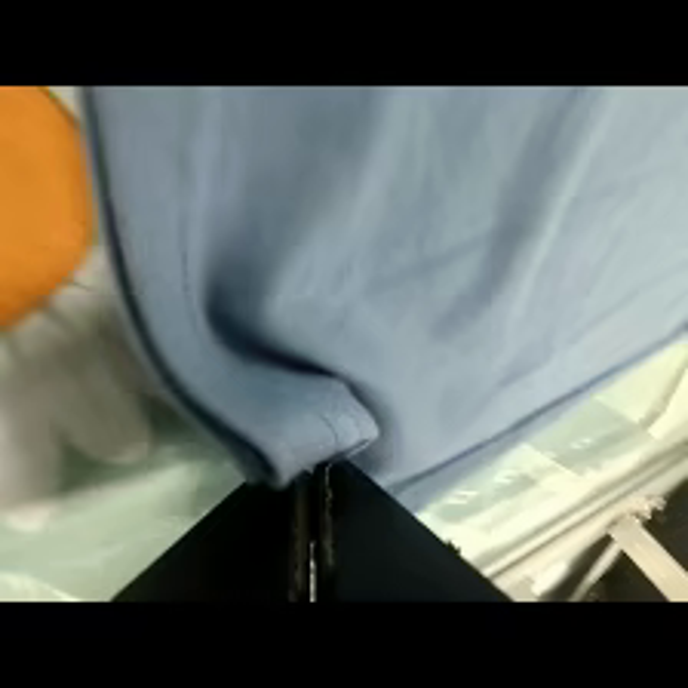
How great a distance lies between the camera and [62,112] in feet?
0.318

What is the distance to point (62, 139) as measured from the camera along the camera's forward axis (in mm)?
100

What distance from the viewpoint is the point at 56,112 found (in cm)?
9.7

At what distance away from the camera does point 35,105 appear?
0.313ft
